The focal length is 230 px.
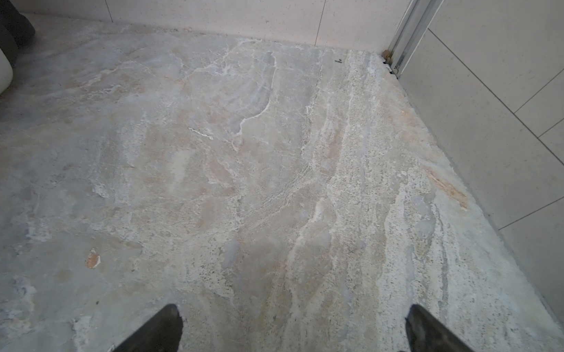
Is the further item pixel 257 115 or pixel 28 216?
pixel 257 115

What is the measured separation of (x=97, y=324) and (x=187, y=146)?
5.45 inches

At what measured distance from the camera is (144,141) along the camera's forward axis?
0.216 metres

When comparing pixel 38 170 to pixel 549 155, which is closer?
pixel 38 170

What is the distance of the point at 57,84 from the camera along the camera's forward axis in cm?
24.1

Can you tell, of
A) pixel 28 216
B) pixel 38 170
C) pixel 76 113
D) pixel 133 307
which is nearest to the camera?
pixel 133 307

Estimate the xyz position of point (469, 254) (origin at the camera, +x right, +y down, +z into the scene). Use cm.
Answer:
(16.9, 6.6, 20.0)

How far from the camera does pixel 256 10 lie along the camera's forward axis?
36.7 cm

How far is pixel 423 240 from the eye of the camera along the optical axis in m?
0.202

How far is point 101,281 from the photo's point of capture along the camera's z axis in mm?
147

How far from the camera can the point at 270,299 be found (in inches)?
6.10

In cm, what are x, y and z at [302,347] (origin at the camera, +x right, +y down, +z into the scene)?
(1.3, 10.1, 14.1)

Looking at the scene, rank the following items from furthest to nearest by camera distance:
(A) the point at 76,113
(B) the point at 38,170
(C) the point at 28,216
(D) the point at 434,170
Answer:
(D) the point at 434,170
(A) the point at 76,113
(B) the point at 38,170
(C) the point at 28,216

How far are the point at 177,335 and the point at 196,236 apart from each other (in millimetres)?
90

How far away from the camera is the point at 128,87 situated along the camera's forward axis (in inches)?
10.01

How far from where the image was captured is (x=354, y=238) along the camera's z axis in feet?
0.628

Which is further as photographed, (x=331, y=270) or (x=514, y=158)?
(x=514, y=158)

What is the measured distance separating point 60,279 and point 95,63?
8.95 inches

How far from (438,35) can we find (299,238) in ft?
1.273

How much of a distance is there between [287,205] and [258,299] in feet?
0.243

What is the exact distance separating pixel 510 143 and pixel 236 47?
36.9 cm

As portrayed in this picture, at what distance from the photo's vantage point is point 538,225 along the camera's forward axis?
244 millimetres

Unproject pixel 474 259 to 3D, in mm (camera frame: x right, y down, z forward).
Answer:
(172, 70, 198)
